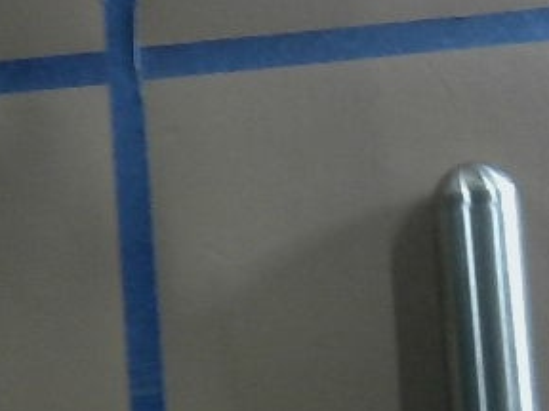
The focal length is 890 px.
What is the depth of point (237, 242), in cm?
25.2
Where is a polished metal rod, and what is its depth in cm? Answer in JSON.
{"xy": [477, 196], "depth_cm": 23.8}
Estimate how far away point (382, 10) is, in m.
0.26
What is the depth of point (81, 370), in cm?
24.8
